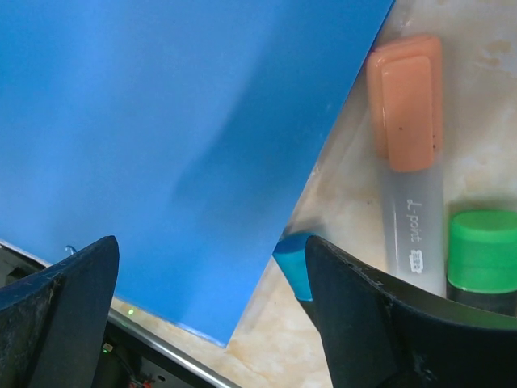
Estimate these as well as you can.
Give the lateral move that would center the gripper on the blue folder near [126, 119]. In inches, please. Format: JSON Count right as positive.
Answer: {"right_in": -1.7}
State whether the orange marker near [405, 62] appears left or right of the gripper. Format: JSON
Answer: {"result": "right"}
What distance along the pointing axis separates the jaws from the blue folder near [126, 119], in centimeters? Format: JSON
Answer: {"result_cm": 5.9}
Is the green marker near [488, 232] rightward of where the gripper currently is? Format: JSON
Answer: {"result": true}
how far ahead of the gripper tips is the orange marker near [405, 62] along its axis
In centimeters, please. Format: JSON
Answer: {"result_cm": 2.6}
